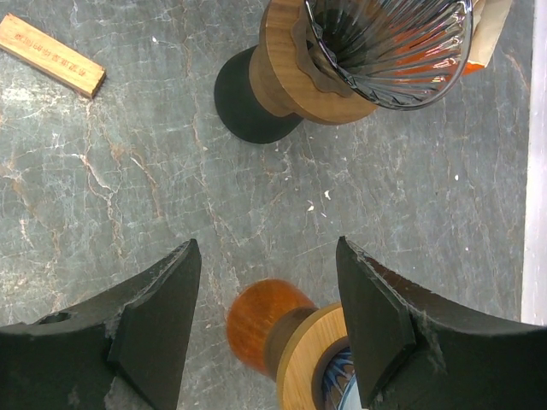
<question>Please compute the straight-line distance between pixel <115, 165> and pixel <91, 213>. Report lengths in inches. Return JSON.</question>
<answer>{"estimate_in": 1.8}</answer>
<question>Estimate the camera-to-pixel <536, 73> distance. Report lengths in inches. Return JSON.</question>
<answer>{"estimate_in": 22.0}</answer>
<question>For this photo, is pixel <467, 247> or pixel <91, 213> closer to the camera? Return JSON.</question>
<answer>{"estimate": "pixel <91, 213>"}</answer>
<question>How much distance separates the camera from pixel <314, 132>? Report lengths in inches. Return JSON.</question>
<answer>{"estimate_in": 15.7}</answer>
